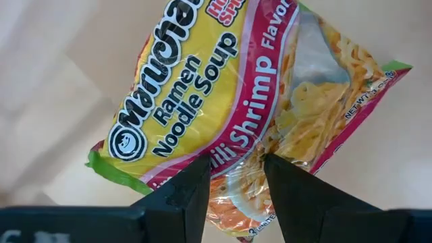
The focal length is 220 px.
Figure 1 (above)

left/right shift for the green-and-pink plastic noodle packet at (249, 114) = Right 0.5 cm.
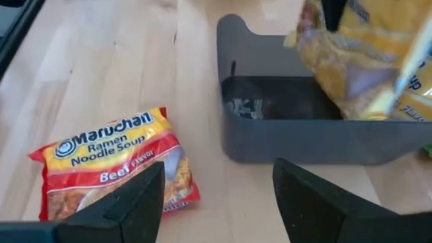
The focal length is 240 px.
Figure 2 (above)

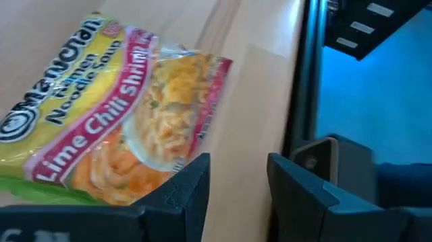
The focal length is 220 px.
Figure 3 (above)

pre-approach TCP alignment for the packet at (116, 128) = Left 6.9 cm and up 1.0 cm.
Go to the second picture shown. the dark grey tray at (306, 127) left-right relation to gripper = Right.
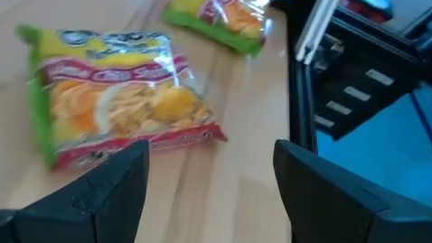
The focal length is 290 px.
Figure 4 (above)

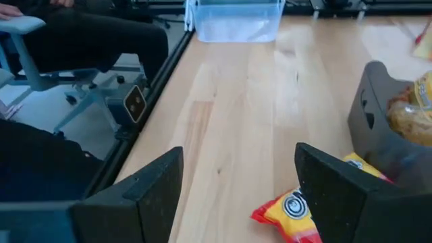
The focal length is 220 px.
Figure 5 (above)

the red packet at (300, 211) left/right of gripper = Right.
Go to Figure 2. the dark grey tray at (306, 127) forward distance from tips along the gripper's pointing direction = 8.0 cm.
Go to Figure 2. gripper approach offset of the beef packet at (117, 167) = 8.7 cm.
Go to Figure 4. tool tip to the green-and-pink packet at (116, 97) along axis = 9.0 cm.
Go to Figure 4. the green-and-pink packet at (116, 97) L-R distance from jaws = Left 5.6 cm.
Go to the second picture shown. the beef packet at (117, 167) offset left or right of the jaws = Left 7.6 cm.
